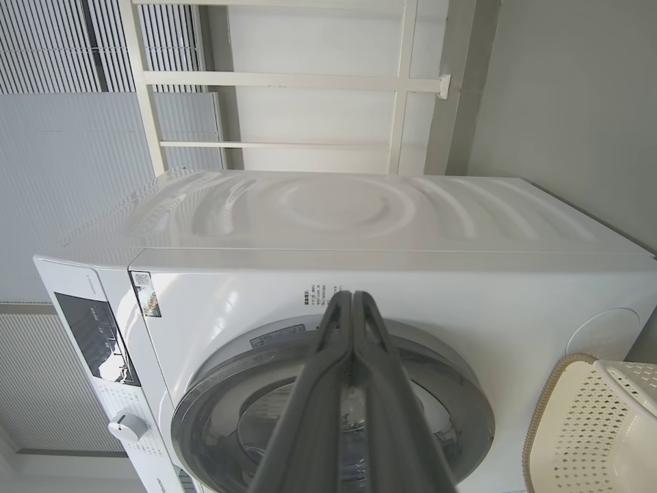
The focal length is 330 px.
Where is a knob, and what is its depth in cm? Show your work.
Location: (126, 426)
Edge pixels: (115, 416), (140, 438)
Size in the image = √((140 − 115)² + (438 − 416)²) = 33 px
True size ≈ 4.7 cm
Distance = focal length × true size / size in the image = 330 × 4.7 / 33 = 47.0 cm
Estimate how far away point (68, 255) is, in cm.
37.2
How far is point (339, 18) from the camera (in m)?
0.95
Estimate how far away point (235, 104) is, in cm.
102.6
